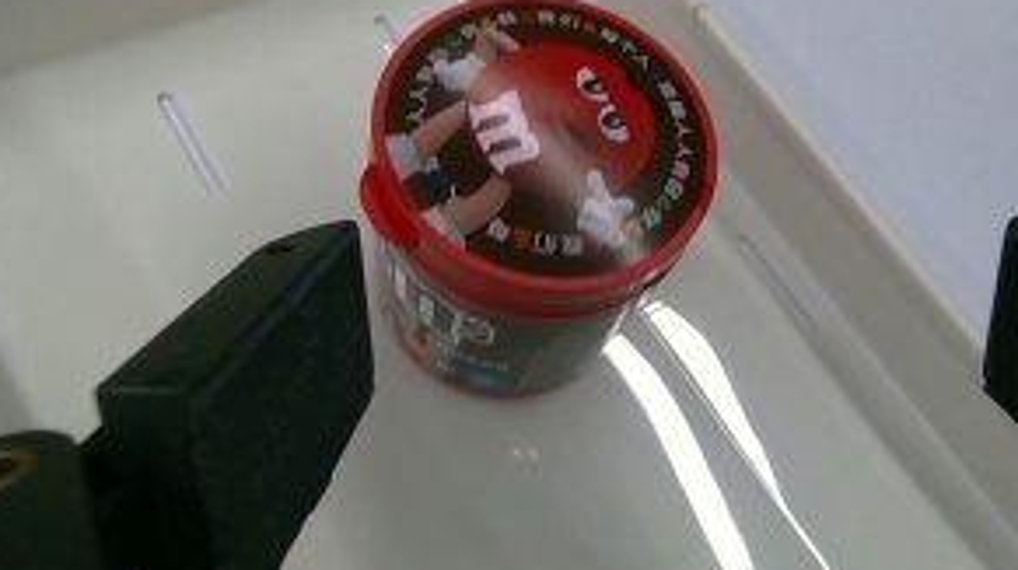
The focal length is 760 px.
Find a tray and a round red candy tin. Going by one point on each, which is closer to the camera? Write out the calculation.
Tray: pixel (774, 473), depth ≈ 20.2 cm
Round red candy tin: pixel (536, 183), depth ≈ 13.0 cm
Compare the depths: 13.0 < 20.2
Answer: round red candy tin
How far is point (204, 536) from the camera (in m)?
0.06
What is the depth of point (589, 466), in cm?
19.2
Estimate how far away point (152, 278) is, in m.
0.18
